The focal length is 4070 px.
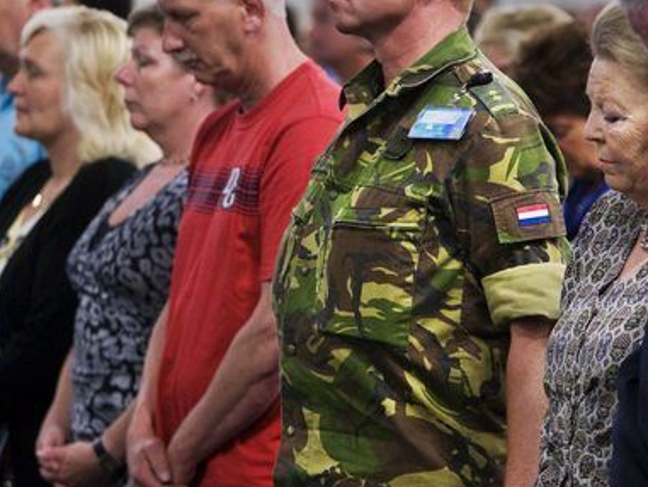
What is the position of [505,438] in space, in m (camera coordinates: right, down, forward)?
(0.33, 0.35, 7.32)

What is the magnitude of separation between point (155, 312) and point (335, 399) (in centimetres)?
223

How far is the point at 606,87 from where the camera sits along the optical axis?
22.5 ft

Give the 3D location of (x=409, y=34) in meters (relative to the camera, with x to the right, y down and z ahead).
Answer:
(0.16, -0.39, 7.56)

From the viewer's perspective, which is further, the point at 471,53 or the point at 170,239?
the point at 170,239

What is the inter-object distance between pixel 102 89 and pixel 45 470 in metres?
1.24

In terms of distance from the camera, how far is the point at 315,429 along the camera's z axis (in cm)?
738

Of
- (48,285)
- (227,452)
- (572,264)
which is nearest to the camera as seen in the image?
(572,264)

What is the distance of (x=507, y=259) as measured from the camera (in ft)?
23.4

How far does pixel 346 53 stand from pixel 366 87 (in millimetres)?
4969

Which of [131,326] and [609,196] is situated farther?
[131,326]

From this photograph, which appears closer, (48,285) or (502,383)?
(502,383)

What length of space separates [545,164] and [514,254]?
0.71 ft

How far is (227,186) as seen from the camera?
8.58 metres

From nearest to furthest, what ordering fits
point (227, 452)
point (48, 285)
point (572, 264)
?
point (572, 264) → point (227, 452) → point (48, 285)

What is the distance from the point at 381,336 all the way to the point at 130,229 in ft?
7.50

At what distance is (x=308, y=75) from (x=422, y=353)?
5.41 feet

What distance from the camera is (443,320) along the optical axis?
23.6 feet

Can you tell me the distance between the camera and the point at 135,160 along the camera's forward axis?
10.5 m

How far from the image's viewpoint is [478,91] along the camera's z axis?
736cm

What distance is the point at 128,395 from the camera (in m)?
9.55

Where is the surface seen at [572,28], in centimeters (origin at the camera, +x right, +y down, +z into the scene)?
(58, -50, 944)

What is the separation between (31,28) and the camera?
10.6m
